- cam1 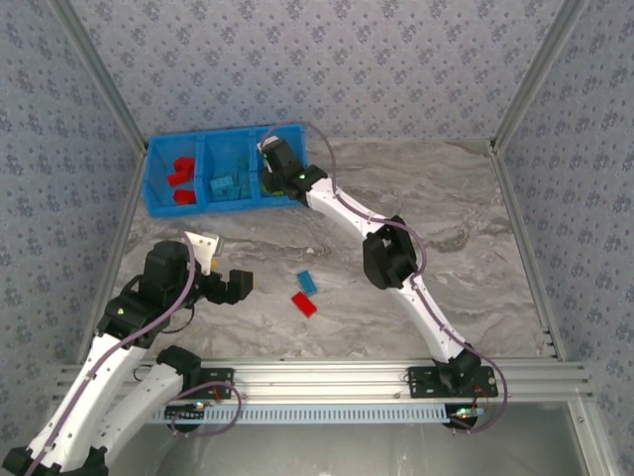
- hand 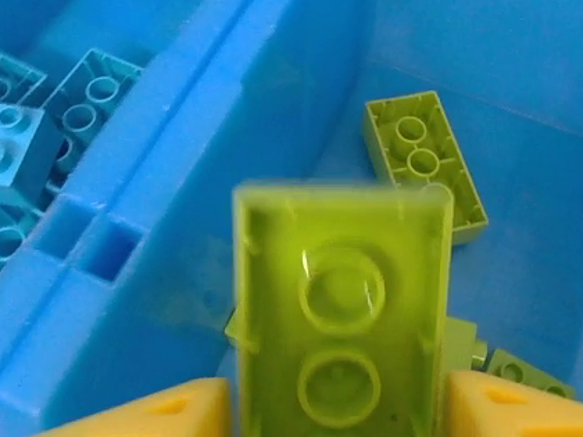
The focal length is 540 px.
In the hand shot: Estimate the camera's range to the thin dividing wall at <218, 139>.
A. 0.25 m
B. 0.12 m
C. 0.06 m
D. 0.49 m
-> B
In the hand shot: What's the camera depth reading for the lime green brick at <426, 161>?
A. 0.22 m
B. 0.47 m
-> A
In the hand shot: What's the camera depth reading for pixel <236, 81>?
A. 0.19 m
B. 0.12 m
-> B
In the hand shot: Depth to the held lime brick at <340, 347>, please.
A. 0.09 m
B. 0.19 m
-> A
